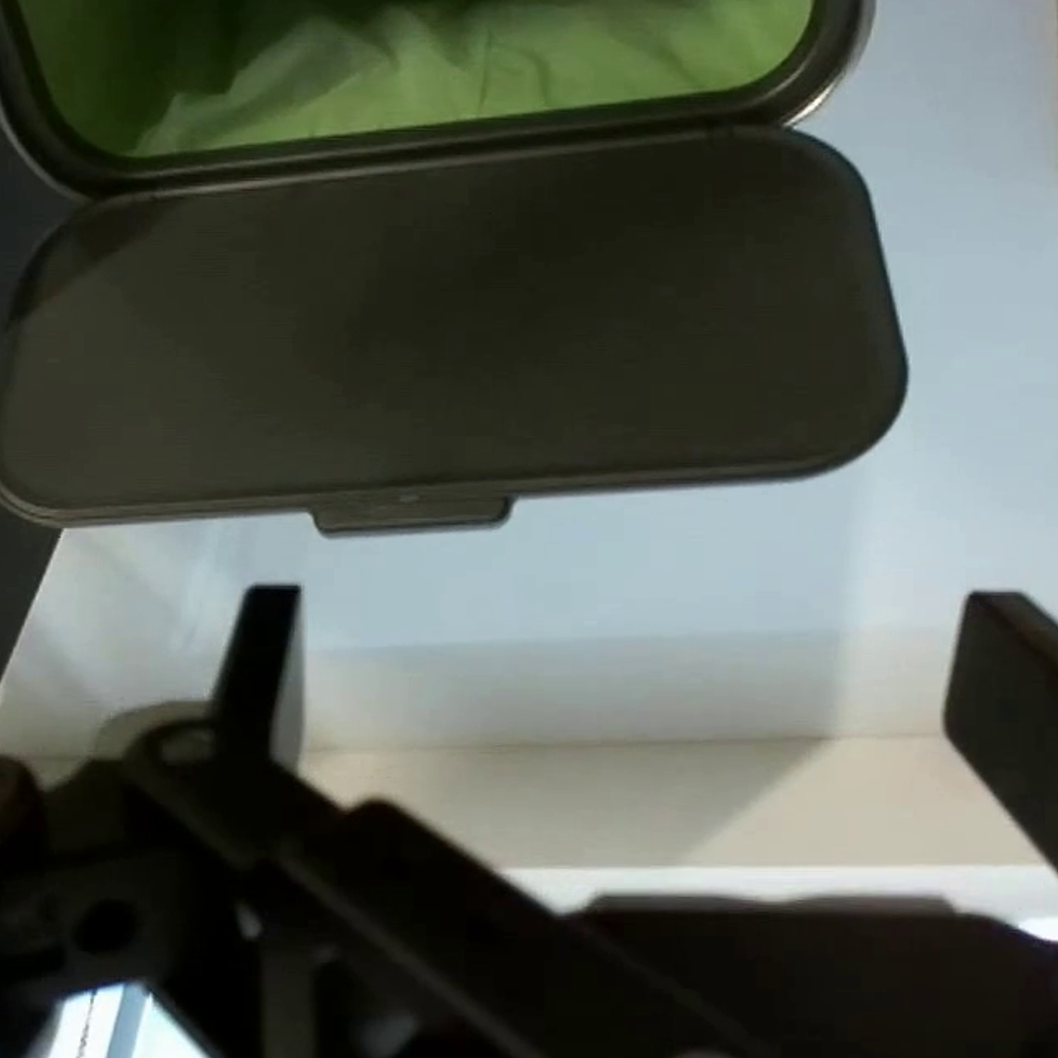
the lid located at (382, 351) z-depth: 0.308 m.
approx. length of the lid located at (382, 351): 0.228 m.
